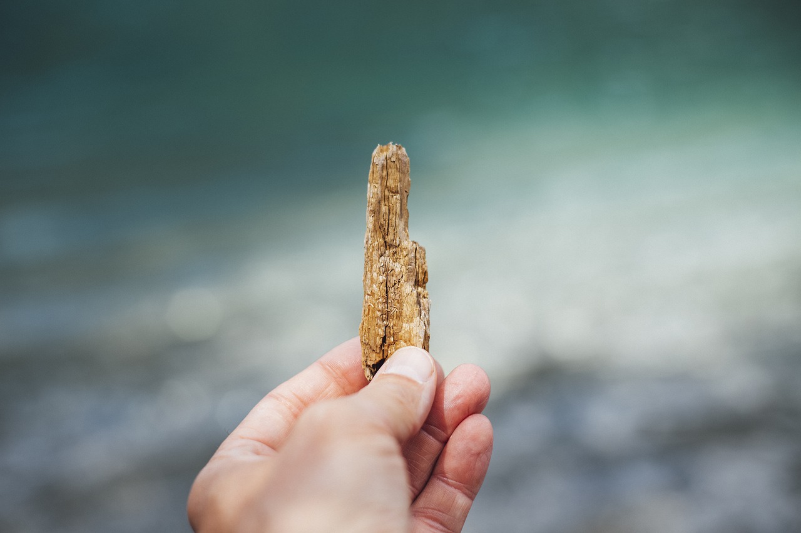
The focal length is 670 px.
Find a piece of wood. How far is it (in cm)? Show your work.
Pixel: (391, 265)
Endpoints: (372, 378), (389, 144)
Span in the image = √((389 - 372)² + (378 - 144)²) = 235 px
Actual span ≈ 7.3 cm
Depth = focal length × actual span / span in the image = 670 × 7.3 / 235 = 20.8 cm
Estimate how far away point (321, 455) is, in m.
0.148
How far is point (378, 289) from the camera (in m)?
0.208
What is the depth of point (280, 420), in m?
0.202
